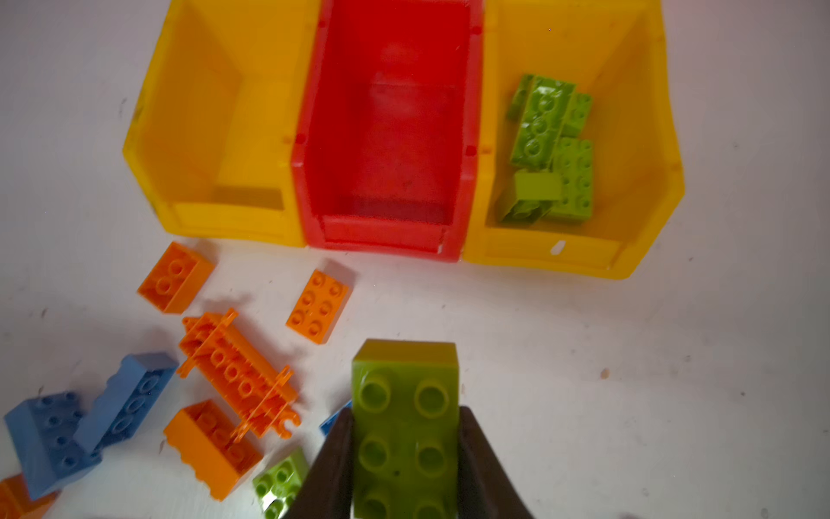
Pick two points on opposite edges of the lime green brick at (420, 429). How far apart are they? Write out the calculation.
Real size ≈ 2.9 cm
Opposite edges: (353, 429), (457, 429)
Apparent size = 457 − 353 = 104 px
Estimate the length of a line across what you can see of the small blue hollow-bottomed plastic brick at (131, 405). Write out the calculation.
Real size ≈ 4.0 cm
Opposite edges: (105, 388), (146, 416)
Apparent size = √((146 − 105)² + (416 − 388)²) = 50 px
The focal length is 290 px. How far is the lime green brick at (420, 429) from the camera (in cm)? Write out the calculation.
Distance from the camera = focal length × real size / apparent size = 290 × 2.9 / 104 = 8.1 cm
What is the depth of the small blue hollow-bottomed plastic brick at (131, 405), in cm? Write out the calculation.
Distance from the camera = focal length × real size / apparent size = 290 × 4.0 / 50 = 23.2 cm
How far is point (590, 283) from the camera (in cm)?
24.0
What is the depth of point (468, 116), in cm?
18.9
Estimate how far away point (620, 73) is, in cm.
22.2
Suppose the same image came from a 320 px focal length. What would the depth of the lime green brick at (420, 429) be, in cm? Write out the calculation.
Distance from the camera = focal length × real size / apparent size = 320 × 2.9 / 104 = 8.9 cm
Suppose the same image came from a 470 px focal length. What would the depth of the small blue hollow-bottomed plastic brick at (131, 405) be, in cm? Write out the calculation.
Distance from the camera = focal length × real size / apparent size = 470 × 4.0 / 50 = 37.6 cm
